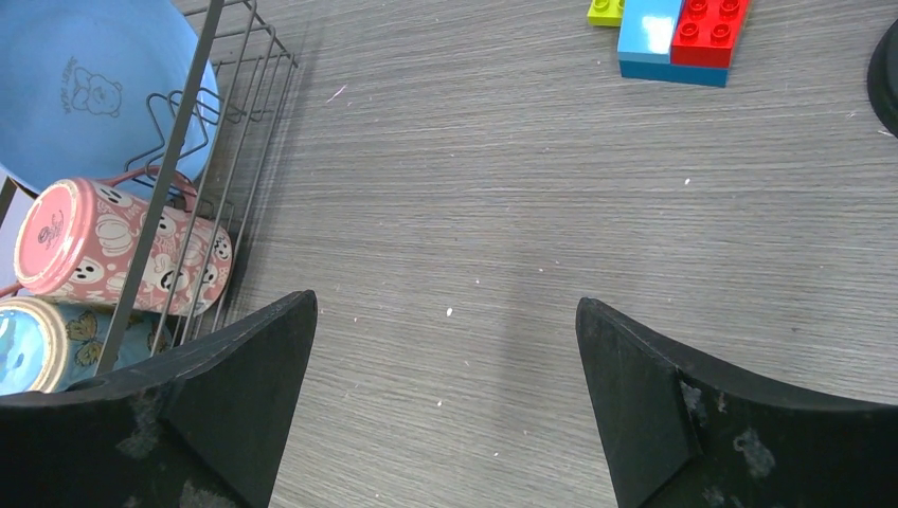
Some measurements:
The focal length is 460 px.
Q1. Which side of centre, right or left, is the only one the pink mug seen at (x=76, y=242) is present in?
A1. left

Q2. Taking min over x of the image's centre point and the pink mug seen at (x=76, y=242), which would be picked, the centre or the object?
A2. the object

